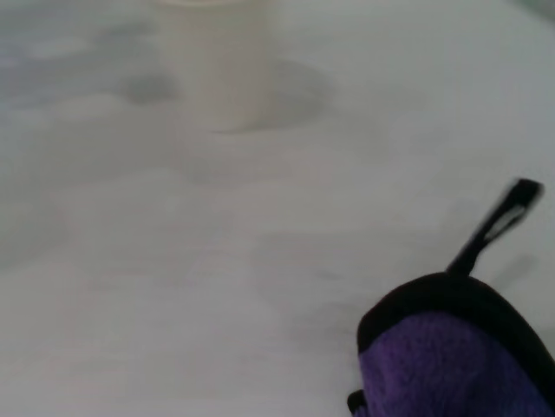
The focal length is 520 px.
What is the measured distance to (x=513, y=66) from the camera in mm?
372

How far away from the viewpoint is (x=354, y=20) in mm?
419

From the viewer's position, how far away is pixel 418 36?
39.9 centimetres

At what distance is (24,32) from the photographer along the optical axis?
1.405 feet

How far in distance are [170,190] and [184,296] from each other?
0.074 metres

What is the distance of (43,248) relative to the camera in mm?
289

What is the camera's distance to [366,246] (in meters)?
0.278

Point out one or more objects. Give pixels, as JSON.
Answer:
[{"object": "rag", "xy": [451, 366]}]

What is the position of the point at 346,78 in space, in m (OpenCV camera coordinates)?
(0.044, -0.092, 0.371)

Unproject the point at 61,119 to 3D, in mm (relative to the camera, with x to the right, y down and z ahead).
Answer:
(-149, -61, 355)

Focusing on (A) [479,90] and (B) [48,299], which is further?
(A) [479,90]

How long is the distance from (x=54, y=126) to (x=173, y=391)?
8.05 inches

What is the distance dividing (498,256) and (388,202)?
0.206ft

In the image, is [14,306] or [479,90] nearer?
[14,306]

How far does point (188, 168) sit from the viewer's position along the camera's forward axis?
0.321 metres

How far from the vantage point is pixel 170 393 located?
23.8cm
